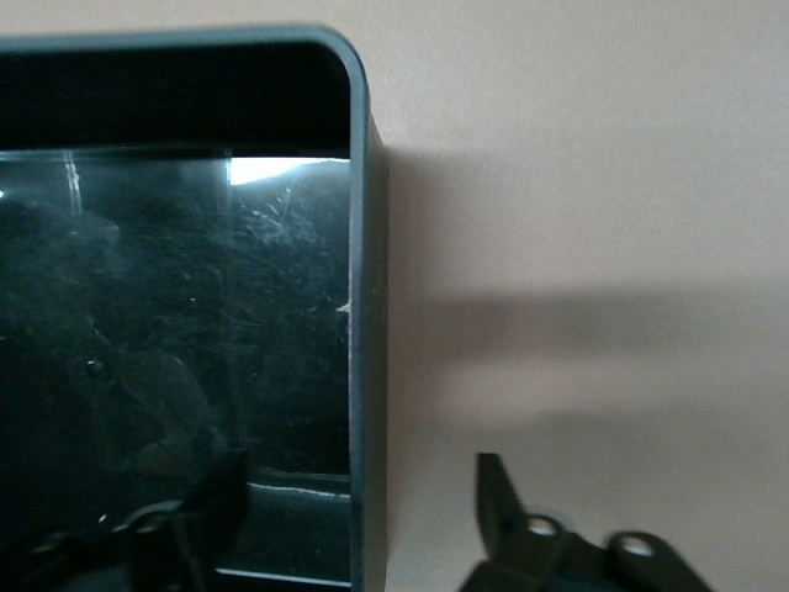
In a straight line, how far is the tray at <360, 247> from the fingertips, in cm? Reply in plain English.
The straight-line distance between the gripper tips and the tray at <360, 247> is 8.8 cm.
